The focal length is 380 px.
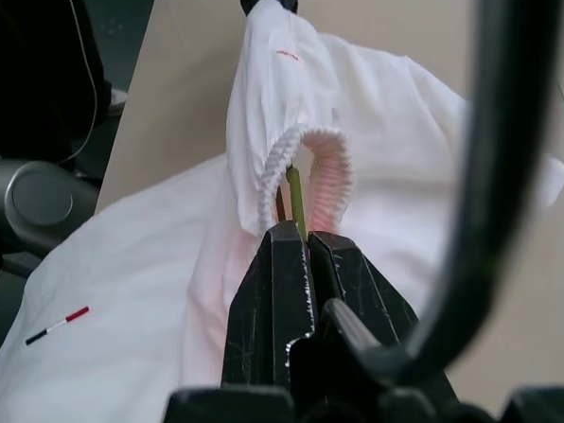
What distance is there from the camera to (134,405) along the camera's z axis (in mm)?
201

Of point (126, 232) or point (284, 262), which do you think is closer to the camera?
point (284, 262)

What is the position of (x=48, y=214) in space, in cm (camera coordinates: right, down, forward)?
(-23.0, 0.3, 36.3)

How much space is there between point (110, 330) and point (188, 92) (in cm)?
18.7

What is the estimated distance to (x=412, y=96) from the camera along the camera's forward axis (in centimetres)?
26.6

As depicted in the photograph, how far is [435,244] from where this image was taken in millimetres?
242

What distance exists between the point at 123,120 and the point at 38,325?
15.1 centimetres

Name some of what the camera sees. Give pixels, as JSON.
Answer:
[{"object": "thin olive wire hanger", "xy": [292, 198]}, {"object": "gathered pinkish waistband", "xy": [308, 167]}]

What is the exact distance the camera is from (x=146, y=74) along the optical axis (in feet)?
0.991

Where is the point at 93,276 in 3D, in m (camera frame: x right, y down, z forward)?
(-0.118, 0.041, 0.232)

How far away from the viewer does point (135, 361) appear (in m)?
0.212

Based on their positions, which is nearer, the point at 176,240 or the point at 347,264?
the point at 347,264

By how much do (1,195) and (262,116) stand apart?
32.9 centimetres

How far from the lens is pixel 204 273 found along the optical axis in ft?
0.673

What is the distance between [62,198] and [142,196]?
16.6 cm

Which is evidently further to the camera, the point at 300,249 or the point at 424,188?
the point at 424,188

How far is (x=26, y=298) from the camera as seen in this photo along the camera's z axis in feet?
0.752

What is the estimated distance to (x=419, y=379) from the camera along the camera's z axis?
0.060m
